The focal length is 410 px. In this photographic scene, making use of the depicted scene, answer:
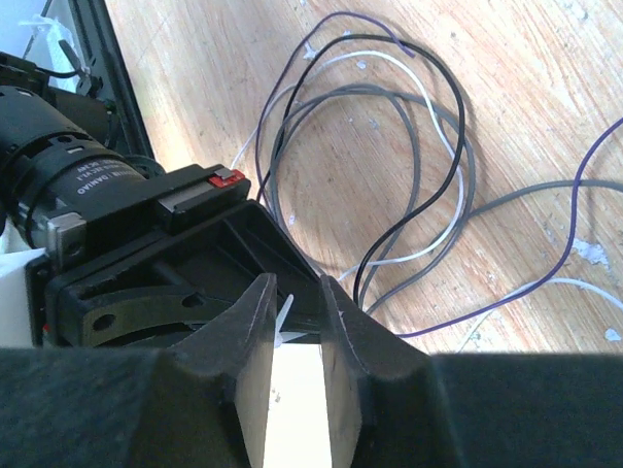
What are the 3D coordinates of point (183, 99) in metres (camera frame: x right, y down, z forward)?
(-0.114, -0.120, 0.360)

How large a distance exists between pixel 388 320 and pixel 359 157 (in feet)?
0.318

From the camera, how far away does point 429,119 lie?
218mm

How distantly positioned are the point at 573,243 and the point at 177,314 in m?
0.170

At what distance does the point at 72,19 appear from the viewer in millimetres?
508

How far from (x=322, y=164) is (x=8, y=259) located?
175 millimetres

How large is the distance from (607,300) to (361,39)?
7.51 inches

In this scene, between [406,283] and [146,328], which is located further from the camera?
[406,283]

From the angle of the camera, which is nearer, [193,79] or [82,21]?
[193,79]

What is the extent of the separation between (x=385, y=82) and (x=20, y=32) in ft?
2.142

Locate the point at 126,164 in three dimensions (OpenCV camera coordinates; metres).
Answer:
(-0.089, -0.034, 0.194)

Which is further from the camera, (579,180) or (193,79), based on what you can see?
(193,79)

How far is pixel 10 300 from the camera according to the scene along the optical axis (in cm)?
13.4

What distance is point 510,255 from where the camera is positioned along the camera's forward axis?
0.190m

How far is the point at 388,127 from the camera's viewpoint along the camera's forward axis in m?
0.233

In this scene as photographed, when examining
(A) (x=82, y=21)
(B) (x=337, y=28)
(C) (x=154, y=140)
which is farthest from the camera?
(A) (x=82, y=21)

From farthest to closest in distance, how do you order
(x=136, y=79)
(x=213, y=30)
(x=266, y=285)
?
(x=136, y=79) → (x=213, y=30) → (x=266, y=285)

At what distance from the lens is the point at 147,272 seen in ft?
0.508

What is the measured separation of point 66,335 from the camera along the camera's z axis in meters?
0.140

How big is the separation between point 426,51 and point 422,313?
14.3 centimetres

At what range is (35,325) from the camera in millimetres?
147

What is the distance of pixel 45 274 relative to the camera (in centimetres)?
14.0

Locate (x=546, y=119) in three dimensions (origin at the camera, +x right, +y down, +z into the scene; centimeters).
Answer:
(10.7, -5.3, 18.4)
